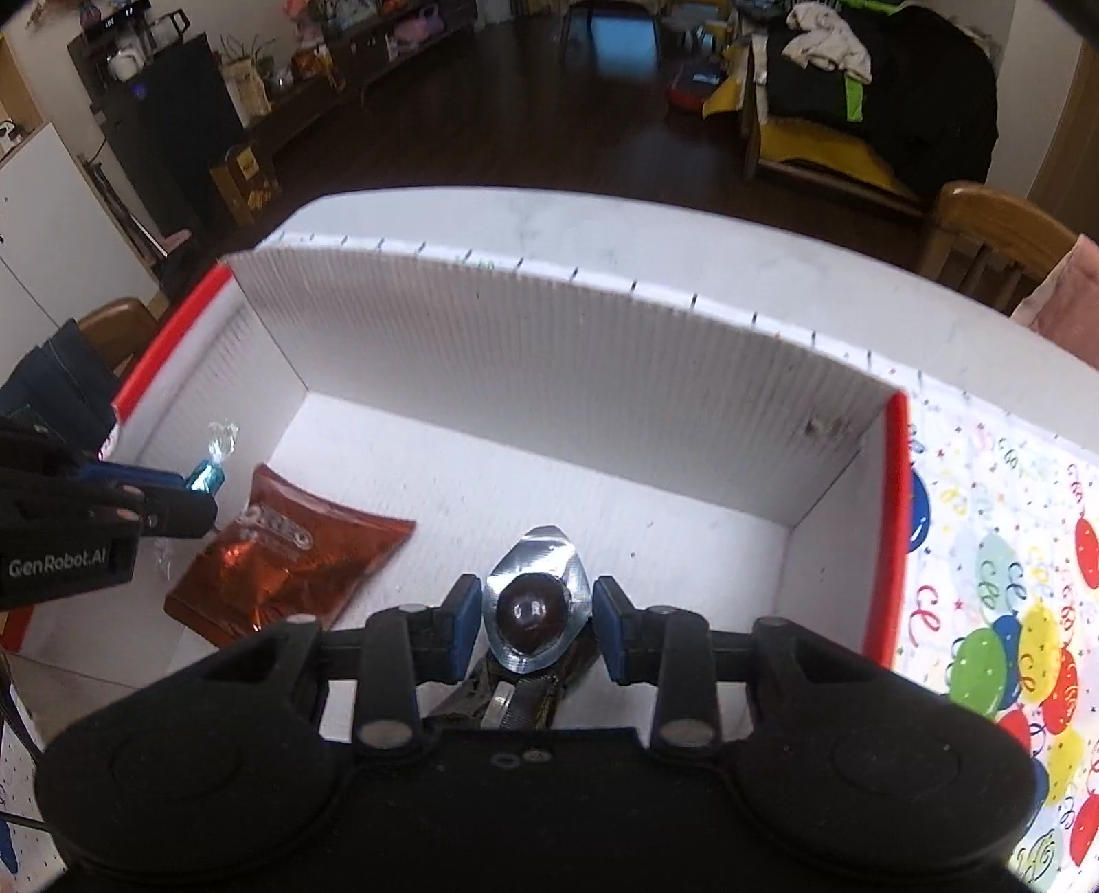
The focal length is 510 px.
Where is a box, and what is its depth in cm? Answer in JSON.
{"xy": [715, 463], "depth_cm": 19.9}
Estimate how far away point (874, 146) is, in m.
1.110
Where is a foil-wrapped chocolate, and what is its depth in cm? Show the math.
Position in the image: (536, 602)
Opposite edges: (491, 647), (579, 559)
Size in the image = √((579 - 491)² + (647 - 559)²) = 124 px
Real size ≈ 3.6 cm
Distance = focal length · real size / size in the image = 510 · 3.6 / 124 = 14.8 cm
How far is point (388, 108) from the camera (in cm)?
215.6
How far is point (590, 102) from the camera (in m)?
1.929
